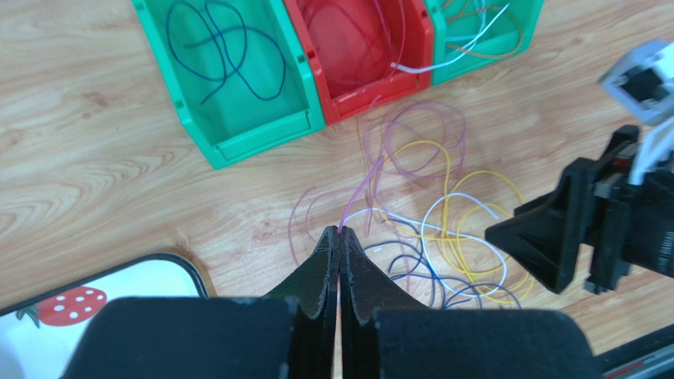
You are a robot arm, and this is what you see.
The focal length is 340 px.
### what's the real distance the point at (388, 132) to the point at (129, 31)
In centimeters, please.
about 30.0cm

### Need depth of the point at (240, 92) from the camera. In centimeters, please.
about 37.0cm

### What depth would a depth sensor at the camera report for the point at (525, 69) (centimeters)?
about 40.6cm

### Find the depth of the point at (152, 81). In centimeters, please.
about 36.4cm

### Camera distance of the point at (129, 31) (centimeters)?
about 36.2cm

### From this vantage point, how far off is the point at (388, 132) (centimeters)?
about 38.7cm

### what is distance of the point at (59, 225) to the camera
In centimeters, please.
about 35.2cm

